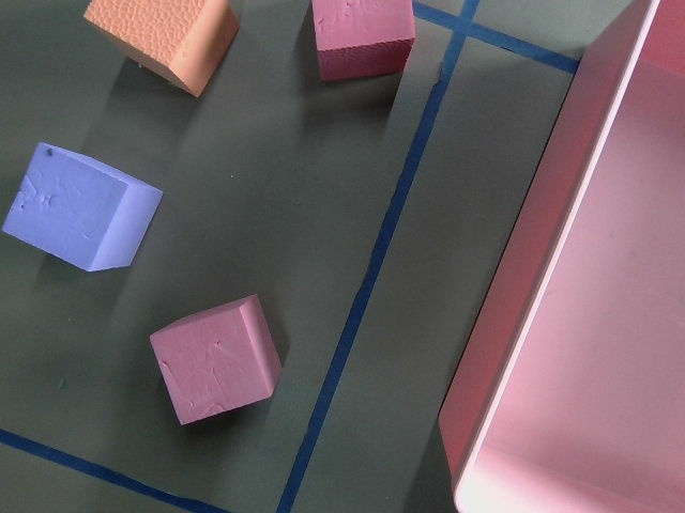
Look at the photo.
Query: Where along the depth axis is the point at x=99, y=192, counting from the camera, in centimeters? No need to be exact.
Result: ~30 centimeters
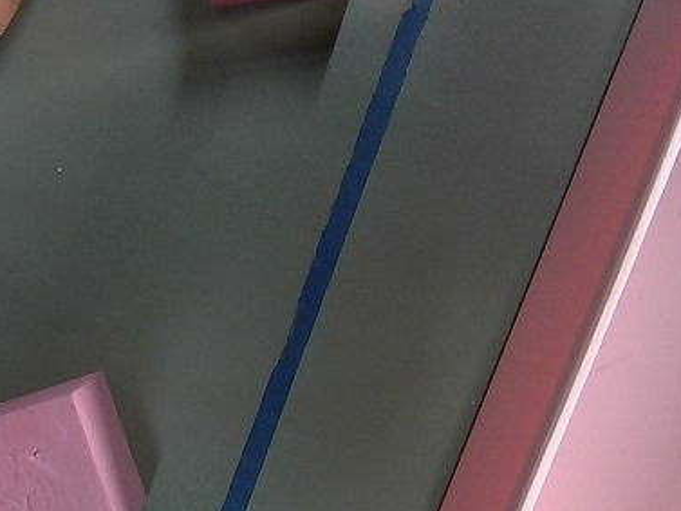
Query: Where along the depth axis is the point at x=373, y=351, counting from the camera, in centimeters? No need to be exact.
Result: ~36 centimeters
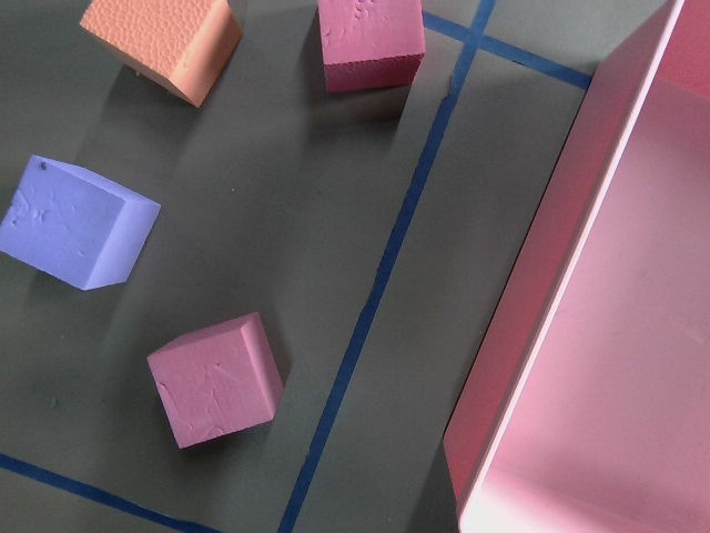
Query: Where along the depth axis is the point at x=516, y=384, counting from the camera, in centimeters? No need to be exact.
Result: ~27 centimeters
